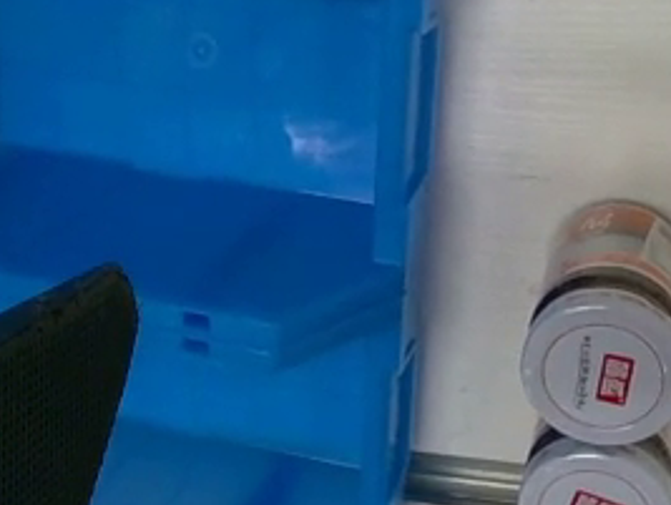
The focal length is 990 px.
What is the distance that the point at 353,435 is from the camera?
1.720 ft

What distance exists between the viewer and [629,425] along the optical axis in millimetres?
361

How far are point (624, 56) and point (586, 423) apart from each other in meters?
0.151

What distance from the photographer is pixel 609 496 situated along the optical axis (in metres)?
0.377

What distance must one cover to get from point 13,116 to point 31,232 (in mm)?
94

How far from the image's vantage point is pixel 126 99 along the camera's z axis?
47.8 cm

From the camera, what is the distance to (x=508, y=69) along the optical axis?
1.362ft

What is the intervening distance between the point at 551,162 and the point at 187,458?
9.93 inches

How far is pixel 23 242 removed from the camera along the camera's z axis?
425mm

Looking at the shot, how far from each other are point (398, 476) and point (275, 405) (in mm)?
85

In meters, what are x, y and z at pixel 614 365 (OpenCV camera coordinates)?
(0.102, 0.041, 0.352)

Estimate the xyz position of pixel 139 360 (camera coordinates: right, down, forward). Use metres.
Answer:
(-0.102, 0.057, 0.546)

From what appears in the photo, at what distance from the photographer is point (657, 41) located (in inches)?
15.32

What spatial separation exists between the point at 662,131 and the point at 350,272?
0.145m

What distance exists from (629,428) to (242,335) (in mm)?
148

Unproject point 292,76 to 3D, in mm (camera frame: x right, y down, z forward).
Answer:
(-19, -80, 446)

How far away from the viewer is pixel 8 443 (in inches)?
4.60

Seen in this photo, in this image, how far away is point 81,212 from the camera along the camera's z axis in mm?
452
